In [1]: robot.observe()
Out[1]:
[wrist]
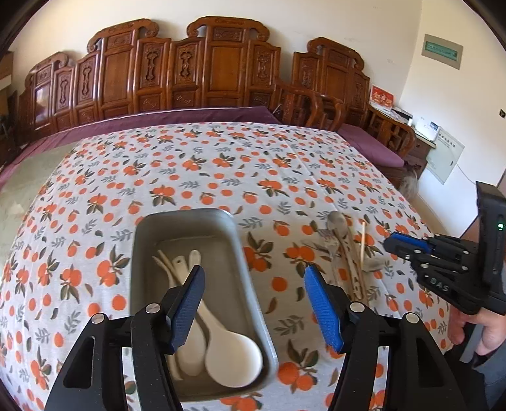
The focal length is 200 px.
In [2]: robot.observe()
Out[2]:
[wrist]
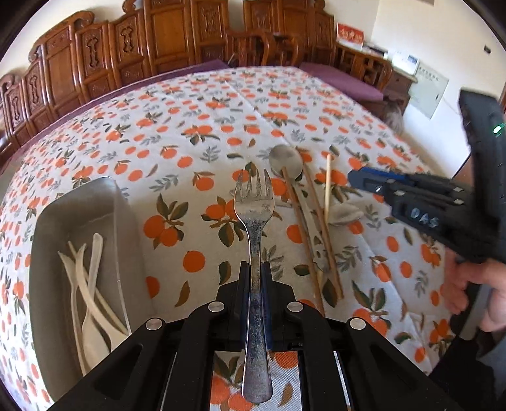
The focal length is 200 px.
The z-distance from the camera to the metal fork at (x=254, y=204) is 139 mm.
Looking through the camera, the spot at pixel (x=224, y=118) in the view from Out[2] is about 317 mm away.
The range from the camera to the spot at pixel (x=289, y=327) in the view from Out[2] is 68 mm.
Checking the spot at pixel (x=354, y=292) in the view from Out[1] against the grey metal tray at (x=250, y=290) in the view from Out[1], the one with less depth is the grey metal tray at (x=250, y=290) in the view from Out[1].
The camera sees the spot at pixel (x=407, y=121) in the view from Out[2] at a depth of 1246 mm.
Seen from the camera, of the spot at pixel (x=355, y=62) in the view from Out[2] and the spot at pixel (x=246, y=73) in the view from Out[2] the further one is the spot at pixel (x=355, y=62) in the view from Out[2].
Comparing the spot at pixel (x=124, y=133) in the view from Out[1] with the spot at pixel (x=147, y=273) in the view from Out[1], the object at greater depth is the spot at pixel (x=124, y=133) in the view from Out[1].
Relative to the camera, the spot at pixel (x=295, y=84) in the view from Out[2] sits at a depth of 460 mm.
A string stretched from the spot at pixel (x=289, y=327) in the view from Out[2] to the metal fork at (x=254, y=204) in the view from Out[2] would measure 88 mm.
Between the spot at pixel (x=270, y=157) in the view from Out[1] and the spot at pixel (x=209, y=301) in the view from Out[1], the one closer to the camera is the spot at pixel (x=209, y=301) in the view from Out[1].
